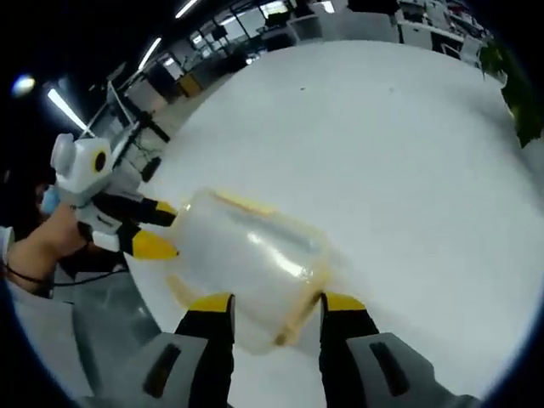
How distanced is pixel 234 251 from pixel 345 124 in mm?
266

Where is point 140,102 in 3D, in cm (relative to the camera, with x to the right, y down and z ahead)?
(-347.5, -277.8, 306.5)

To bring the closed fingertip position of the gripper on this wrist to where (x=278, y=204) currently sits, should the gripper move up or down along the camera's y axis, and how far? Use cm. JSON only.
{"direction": "up", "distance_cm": 6.2}

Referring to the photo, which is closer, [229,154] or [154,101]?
[229,154]

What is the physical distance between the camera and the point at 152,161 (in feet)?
1.649

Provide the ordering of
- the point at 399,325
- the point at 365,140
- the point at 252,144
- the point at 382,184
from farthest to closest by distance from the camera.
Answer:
the point at 252,144 > the point at 365,140 > the point at 382,184 > the point at 399,325

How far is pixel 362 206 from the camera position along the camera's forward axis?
0.638 feet

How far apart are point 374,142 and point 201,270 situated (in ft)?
1.054

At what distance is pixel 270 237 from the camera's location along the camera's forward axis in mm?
222

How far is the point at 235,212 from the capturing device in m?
0.264

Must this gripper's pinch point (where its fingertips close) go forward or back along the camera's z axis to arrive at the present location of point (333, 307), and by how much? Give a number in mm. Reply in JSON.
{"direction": "back", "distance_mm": 42}

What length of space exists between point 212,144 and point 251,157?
158 mm

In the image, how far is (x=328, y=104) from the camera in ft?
0.999

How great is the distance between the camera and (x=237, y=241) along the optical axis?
0.238 metres

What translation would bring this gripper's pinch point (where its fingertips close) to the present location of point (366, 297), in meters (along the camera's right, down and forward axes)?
(0.082, 0.034, 0.023)

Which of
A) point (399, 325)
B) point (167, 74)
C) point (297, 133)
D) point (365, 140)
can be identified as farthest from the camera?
point (167, 74)

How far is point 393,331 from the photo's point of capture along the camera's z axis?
121 mm

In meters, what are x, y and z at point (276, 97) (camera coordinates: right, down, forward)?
(0.005, -0.286, 0.395)

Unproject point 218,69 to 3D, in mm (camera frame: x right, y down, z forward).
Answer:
(-1522, -3771, 3578)

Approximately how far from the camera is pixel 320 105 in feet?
1.021

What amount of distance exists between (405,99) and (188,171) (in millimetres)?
510

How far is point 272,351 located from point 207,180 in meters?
0.308

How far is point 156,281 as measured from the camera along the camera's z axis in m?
0.272

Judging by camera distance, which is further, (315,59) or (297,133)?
(315,59)

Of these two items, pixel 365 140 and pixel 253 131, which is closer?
pixel 365 140

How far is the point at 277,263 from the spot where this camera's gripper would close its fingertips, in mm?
72

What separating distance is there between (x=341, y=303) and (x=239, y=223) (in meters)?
0.188
